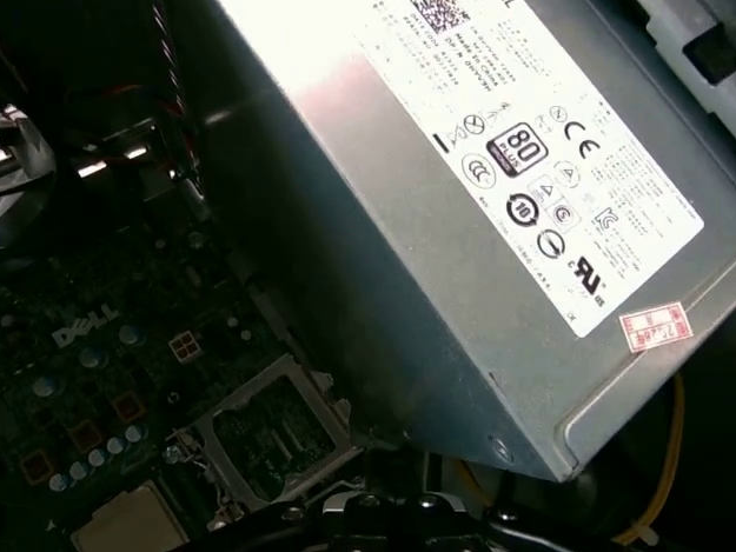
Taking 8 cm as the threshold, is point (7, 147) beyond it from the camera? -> yes
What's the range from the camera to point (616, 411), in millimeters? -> 82 mm
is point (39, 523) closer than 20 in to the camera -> yes
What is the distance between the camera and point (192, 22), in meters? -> 0.11 m
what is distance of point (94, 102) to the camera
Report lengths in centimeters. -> 15 cm
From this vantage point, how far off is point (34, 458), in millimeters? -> 176 mm
